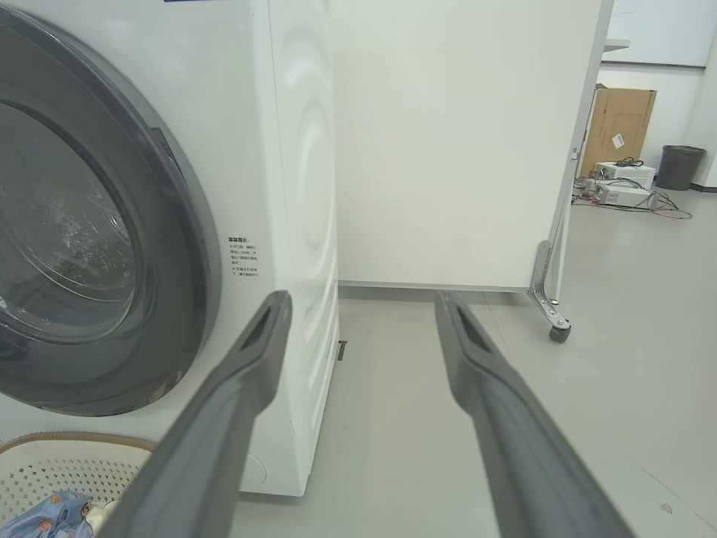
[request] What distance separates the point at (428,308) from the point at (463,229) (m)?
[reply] 0.263 m
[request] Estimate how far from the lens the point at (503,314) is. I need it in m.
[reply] 1.111 m
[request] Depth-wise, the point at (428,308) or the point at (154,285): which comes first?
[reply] the point at (154,285)
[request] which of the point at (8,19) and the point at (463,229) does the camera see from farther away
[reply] the point at (463,229)
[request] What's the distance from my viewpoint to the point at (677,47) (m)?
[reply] 2.520 m
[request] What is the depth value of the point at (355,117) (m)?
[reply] 0.936 m
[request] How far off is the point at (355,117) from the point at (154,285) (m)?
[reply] 0.715 m
